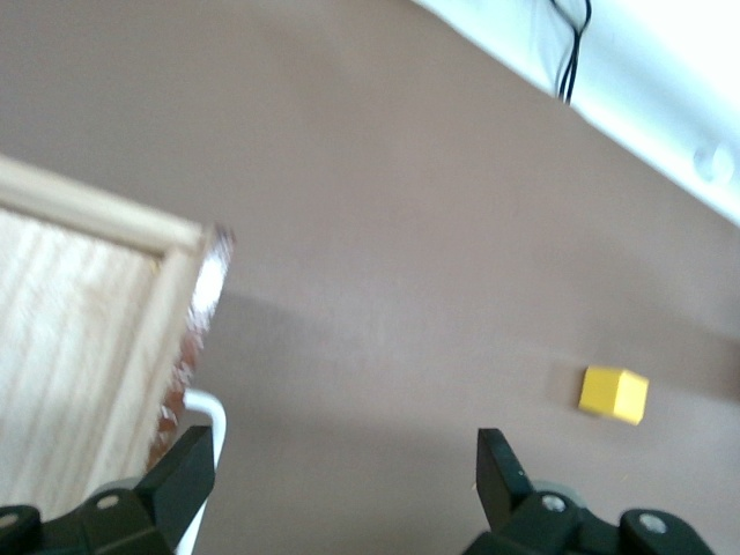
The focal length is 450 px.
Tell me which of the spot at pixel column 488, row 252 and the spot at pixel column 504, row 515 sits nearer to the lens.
spot at pixel column 504, row 515
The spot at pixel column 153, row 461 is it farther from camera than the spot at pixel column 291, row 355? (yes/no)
No.
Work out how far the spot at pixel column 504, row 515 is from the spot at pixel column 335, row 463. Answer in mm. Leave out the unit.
312
